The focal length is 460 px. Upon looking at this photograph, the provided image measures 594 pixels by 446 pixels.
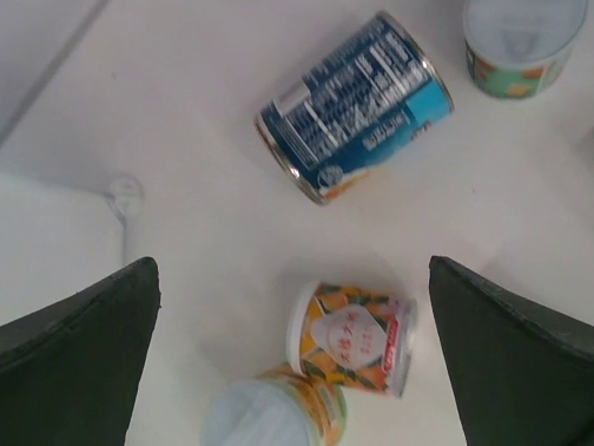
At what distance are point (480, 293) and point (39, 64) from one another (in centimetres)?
55.5

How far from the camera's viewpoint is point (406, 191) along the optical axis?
34.6 cm

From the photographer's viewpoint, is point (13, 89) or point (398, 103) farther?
point (13, 89)

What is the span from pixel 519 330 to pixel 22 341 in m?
0.093

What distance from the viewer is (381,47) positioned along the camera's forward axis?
10.91 inches

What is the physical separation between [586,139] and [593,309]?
11.3 cm

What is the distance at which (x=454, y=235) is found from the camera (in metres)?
0.330

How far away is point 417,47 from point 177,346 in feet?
1.005

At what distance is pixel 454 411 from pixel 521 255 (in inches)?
4.61

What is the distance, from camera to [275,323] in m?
0.373

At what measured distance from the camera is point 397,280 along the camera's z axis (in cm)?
34.2

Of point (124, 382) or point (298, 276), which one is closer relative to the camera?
point (124, 382)

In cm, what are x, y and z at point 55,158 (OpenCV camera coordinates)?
(-25.5, -6.8, 48.2)

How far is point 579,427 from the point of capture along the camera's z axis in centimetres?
7.1

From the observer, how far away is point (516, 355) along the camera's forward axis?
0.091m

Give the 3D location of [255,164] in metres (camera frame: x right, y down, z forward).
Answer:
(-0.036, -0.050, 0.395)

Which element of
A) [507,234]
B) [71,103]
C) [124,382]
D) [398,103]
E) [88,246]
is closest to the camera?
[124,382]

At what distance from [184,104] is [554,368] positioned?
15.99 inches

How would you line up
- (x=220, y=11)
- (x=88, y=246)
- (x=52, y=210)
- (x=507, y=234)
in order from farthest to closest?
(x=220, y=11), (x=88, y=246), (x=52, y=210), (x=507, y=234)

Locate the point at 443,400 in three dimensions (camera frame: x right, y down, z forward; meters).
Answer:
(0.103, 0.124, 0.321)

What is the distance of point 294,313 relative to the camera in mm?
302

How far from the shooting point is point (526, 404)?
0.088 metres

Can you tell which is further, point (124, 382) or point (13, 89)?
point (13, 89)
